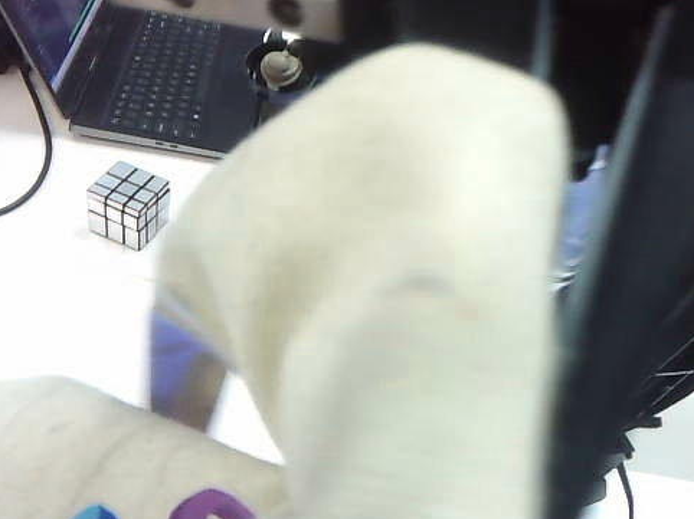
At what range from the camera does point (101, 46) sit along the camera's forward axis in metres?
0.90

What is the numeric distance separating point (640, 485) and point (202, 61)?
2.513 feet

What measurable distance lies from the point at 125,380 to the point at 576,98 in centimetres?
57.0

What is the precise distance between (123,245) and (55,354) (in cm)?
14.5

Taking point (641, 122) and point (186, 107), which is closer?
point (641, 122)

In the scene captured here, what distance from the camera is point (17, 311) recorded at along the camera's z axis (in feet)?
2.07

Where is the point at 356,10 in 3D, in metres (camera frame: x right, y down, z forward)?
(0.001, -0.037, 0.098)

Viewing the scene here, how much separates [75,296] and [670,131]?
0.66m

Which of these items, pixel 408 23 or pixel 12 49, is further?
pixel 12 49

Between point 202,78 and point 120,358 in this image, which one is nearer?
point 120,358

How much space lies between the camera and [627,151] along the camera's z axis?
2.58 inches

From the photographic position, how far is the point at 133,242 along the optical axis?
2.309ft

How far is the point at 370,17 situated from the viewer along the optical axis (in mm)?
98

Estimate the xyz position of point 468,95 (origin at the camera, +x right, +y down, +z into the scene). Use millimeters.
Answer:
(13, -18, 71)

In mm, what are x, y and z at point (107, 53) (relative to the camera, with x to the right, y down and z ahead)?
(-312, -270, 891)

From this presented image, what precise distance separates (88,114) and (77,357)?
1.084ft

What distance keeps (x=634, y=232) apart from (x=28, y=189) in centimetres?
77.0

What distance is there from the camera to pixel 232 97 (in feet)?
2.93

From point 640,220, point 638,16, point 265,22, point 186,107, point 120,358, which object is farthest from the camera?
point 186,107

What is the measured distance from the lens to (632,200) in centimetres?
6.4

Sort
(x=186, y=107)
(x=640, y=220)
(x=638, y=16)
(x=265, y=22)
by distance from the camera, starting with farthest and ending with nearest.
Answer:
(x=186, y=107)
(x=265, y=22)
(x=638, y=16)
(x=640, y=220)

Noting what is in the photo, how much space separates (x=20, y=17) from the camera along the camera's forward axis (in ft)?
2.34

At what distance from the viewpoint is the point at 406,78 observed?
0.241 feet
